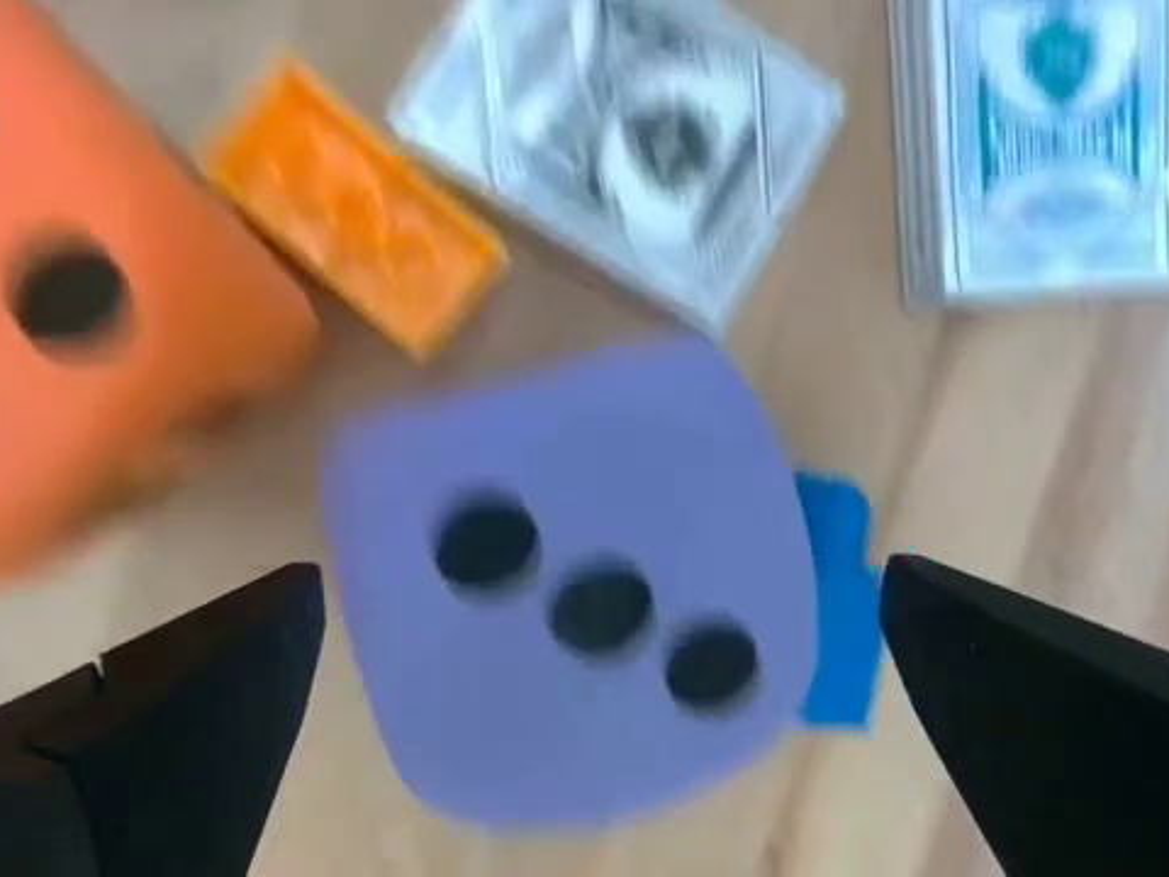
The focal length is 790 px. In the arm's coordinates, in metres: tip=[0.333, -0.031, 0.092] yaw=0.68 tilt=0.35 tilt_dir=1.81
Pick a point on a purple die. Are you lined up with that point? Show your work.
Purple die: at (580, 585)
Going straight down, the gripper lands at: (573, 563)
Gap right in the image ≈ 0.001 m
Gap up in the image ≈ -0.003 m
Image right, in the arm's axes = (cos(yaw), sin(yaw)) = (cos(0.68), sin(0.68)) = (0.778, 0.629)
Image up, in the arm's axes = (-sin(yaw), cos(yaw)) = (-0.629, 0.778)
Move = gap right × image right + gap up × image up = 0.001 × (0.778, 0.629) + (-0.003) × (-0.629, 0.778) = (0.003, -0.002) m
New position = tip + move = (0.333, -0.031) + (0.003, -0.002) = (0.336, -0.033) m
Length of the move = √(0.003² + (-0.002)²) = 0.004 m
Lined up (within 0.02 m)? 0.004 < 0.02, so yes
